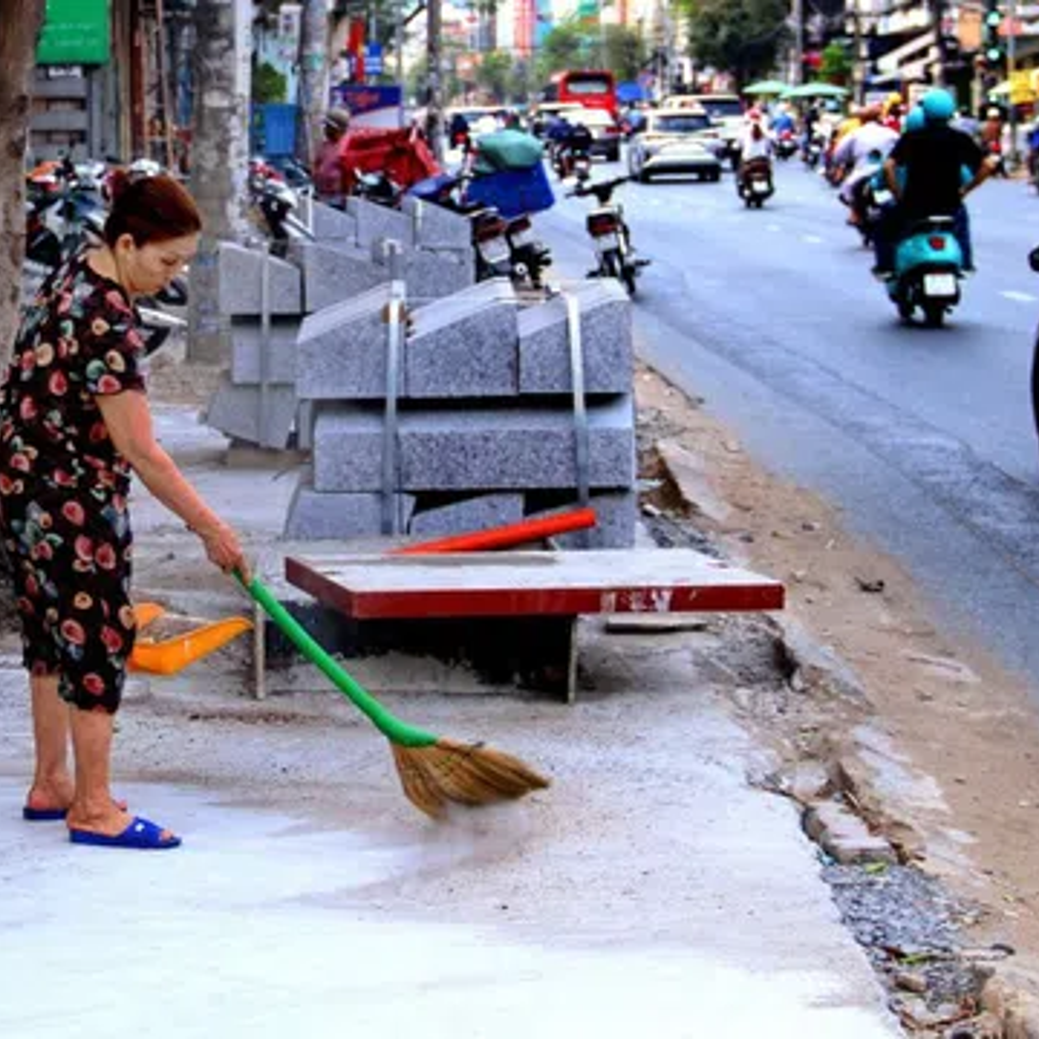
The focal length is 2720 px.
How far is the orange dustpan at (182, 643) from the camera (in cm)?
669.9
